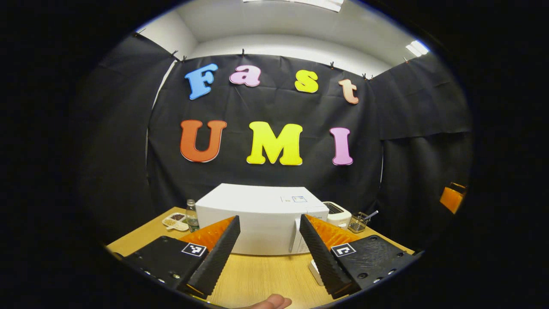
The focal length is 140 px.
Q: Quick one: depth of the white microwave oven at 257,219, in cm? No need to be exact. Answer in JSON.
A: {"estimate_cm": 34}
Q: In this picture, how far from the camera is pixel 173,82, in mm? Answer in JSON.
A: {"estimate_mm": 667}
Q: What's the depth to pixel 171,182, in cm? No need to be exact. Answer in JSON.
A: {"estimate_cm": 68}
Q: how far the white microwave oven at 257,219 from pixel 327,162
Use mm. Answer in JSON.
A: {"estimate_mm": 636}
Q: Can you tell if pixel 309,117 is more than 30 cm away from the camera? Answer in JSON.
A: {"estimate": true}
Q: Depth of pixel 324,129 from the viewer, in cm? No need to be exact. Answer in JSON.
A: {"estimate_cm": 84}
